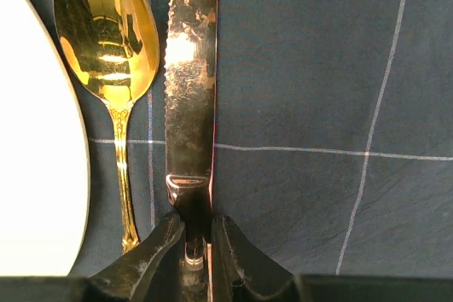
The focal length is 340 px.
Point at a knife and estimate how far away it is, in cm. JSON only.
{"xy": [190, 57], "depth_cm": 12.1}
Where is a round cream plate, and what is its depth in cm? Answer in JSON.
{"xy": [12, 153], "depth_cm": 13.6}
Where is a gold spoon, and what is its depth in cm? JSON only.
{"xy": [107, 31], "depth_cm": 10.8}
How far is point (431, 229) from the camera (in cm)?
14.5
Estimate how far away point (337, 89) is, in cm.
12.5
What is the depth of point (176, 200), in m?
0.141
